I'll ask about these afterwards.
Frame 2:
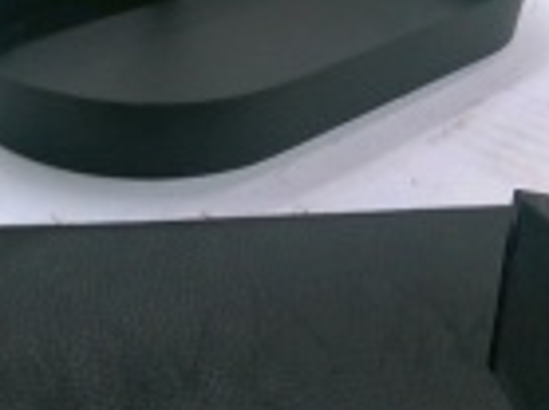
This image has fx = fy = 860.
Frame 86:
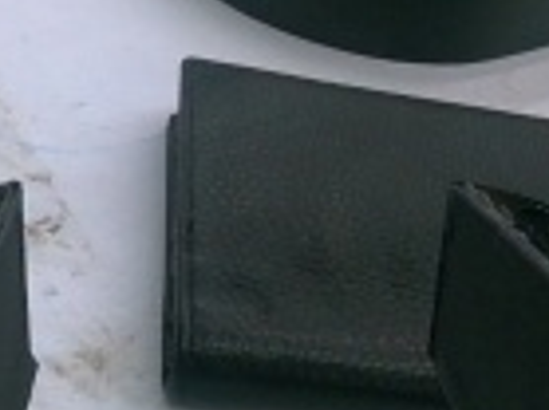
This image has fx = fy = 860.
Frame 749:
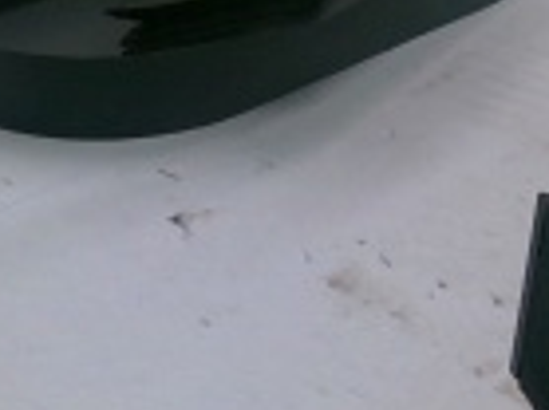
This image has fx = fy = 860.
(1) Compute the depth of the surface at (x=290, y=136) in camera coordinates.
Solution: The surface at (x=290, y=136) lies at roughly 29.1 cm from the camera.
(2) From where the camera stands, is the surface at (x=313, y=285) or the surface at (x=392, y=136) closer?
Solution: Between the surface at (x=313, y=285) and the surface at (x=392, y=136), the one that comes first in depth is the surface at (x=313, y=285).
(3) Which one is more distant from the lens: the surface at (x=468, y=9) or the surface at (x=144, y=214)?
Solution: Out of the surface at (x=468, y=9) and the surface at (x=144, y=214), the one further from the camera is the surface at (x=468, y=9).
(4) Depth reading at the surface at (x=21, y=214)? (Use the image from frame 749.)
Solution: In camera coordinates, the surface at (x=21, y=214) has a depth of 24.7 cm.
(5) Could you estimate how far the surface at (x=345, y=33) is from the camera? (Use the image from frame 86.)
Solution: Relative to the camera, the surface at (x=345, y=33) sits at a depth of 27.4 cm.
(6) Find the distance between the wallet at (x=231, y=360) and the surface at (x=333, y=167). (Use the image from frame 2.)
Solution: The segment joining the wallet at (x=231, y=360) and the surface at (x=333, y=167) has a length of 12.6 cm.
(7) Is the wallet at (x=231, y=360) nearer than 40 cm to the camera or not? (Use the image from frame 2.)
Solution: yep
